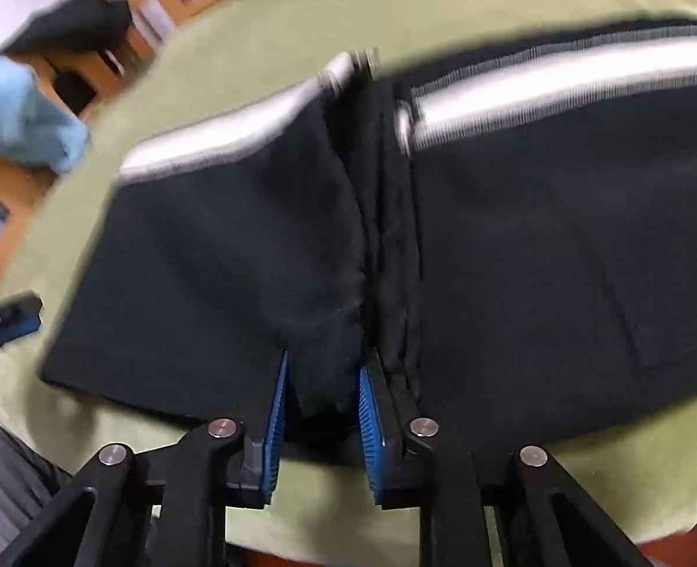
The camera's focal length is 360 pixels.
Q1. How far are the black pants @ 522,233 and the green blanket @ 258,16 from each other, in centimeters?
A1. about 78.5 centimeters

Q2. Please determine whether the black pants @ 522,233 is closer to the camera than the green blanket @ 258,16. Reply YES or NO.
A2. YES

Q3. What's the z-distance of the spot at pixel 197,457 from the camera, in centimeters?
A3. about 6.4 centimeters

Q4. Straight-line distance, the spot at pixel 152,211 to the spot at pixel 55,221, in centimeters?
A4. about 44.2 centimeters

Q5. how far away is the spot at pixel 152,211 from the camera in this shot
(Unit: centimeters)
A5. about 24.2 centimeters

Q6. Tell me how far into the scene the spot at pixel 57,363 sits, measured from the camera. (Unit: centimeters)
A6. about 20.1 centimeters

